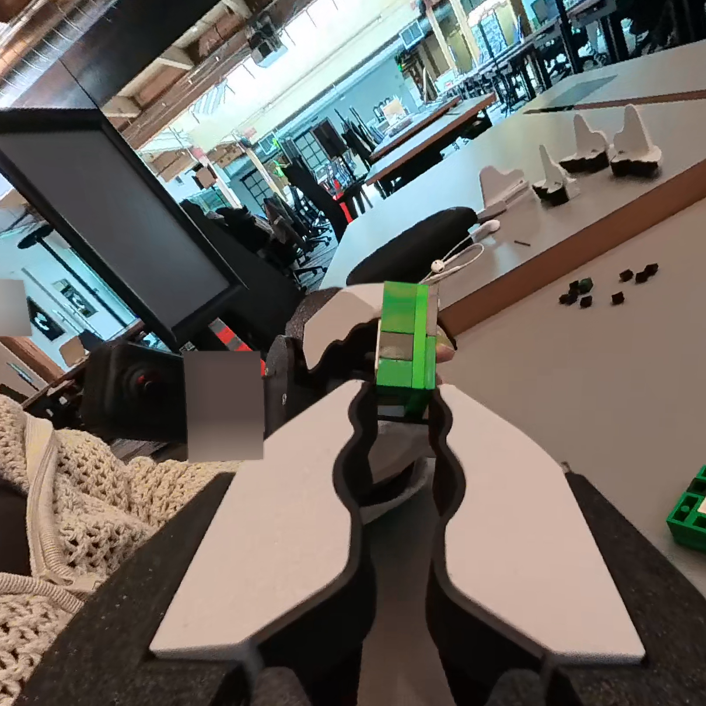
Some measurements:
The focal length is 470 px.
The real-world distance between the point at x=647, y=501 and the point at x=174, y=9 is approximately 535.3 centimetres.
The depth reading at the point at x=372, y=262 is 64.0 centimetres.
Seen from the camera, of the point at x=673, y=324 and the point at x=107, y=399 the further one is the point at x=673, y=324.
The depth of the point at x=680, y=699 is 4.7 centimetres.
